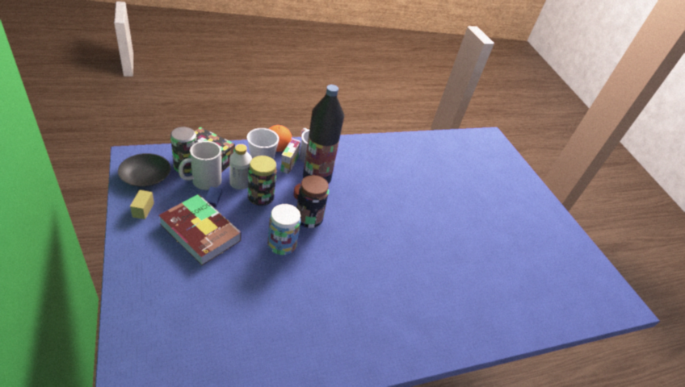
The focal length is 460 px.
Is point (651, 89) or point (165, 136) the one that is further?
point (165, 136)

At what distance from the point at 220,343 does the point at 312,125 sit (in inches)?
23.42

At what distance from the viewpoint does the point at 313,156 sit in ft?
4.260

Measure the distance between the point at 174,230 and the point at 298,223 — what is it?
0.303 meters

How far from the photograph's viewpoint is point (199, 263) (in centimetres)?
111.0

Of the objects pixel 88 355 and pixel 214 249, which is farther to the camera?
pixel 88 355

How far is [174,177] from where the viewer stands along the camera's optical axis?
1.301 m

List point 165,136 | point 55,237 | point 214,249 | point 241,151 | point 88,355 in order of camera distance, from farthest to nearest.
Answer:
point 165,136 → point 88,355 → point 55,237 → point 241,151 → point 214,249

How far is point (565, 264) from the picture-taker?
1.312m

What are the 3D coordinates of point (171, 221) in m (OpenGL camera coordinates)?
(-0.422, -0.069, -1.146)

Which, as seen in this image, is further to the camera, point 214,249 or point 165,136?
point 165,136

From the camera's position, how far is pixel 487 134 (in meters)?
1.729

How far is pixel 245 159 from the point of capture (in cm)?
125.1

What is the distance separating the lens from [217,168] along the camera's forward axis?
1257mm

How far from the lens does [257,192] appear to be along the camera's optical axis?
1.235 metres

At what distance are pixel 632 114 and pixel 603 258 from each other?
0.944 meters

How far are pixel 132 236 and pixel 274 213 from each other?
1.166ft

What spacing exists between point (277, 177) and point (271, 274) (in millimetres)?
348

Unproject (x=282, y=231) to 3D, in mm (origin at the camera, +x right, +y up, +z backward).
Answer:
(-143, -91, -1102)

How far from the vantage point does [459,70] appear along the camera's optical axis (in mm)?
2714

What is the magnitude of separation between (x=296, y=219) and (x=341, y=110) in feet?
1.068

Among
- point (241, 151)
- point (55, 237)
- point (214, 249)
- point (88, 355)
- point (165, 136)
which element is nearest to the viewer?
point (214, 249)

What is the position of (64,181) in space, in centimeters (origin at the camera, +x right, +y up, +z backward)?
(-133.7, 5.6, -222.7)
